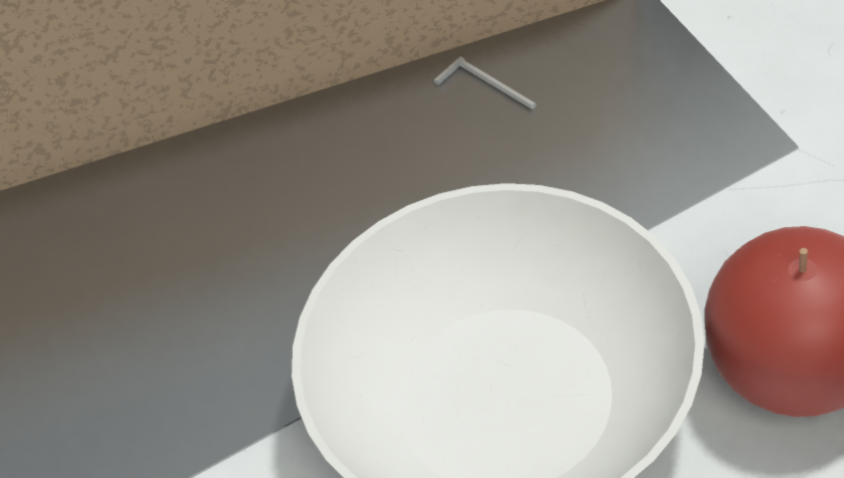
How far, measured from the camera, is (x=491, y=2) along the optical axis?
80.7 cm

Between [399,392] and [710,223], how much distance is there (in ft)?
0.444

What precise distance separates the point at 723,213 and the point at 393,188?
127mm

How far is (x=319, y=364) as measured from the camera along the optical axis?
0.700 meters

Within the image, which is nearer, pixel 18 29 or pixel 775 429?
pixel 775 429

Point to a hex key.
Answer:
[485, 78]

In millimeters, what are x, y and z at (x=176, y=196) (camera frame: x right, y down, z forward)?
(-96, -17, 791)

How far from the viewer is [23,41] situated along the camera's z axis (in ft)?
2.455

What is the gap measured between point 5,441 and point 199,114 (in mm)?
157

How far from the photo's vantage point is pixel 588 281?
72.4 centimetres

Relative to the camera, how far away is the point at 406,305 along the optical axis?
2.392ft

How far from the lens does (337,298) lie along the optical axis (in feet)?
2.342

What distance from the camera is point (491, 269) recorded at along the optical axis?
734mm

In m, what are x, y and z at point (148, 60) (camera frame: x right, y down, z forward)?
(-0.105, -0.069, 0.775)

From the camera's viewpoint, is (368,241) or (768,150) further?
(768,150)

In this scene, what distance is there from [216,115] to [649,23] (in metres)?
0.179

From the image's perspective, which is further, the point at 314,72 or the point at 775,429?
the point at 314,72

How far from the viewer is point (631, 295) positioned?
712 millimetres
